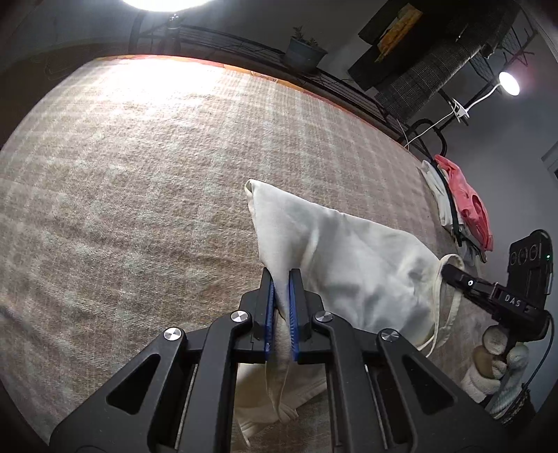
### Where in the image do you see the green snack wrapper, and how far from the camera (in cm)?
I don't see a green snack wrapper.

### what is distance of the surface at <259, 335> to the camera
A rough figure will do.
Around 8 cm

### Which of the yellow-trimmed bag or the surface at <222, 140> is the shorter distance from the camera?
I can't answer that: there isn't a yellow-trimmed bag in the photo.

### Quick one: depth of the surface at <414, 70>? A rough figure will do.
Around 47 cm

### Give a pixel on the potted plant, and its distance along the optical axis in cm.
<303, 52>, 58 cm

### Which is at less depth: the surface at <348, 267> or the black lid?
This photo doesn't show any black lid.

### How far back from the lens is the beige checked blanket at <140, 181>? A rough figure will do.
Around 15 cm

